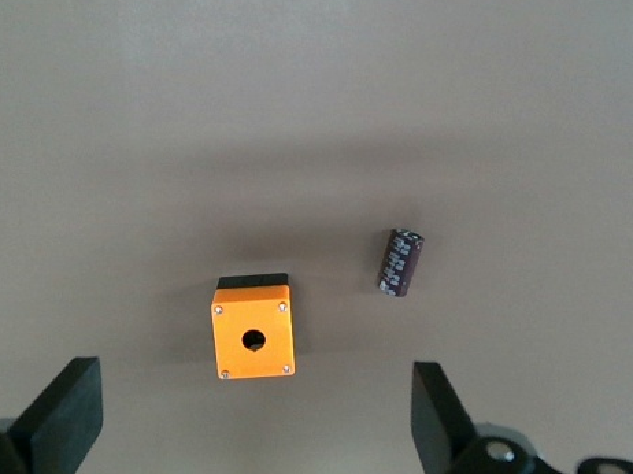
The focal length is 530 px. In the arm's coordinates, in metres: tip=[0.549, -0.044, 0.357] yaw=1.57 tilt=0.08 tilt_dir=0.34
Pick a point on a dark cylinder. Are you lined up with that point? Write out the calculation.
Dark cylinder: pixel (399, 260)
Going straight down, the gripper lands at: (272, 173)
Error right in the image ≈ 0.122 m
Error up in the image ≈ -0.085 m
Image right, in the arm's axes = (cos(yaw), sin(yaw)) = (cos(1.57), sin(1.57)) = (0.001, 1.000)
Image up, in the arm's axes = (-sin(yaw), cos(yaw)) = (-1.000, 0.001)
Move = error right · image right + error up · image up = 0.122 · (0.001, 1.000) + (-0.085) · (-1.000, 0.001) = (0.085, 0.122) m
New position = tip + move = (0.549, -0.044) + (0.085, 0.122) = (0.634, 0.078) m
Distance to move = √(0.085² + 0.122²) = 0.149 m
Lined up (within 0.02 m)? 0.149 ≥ 0.02, so no
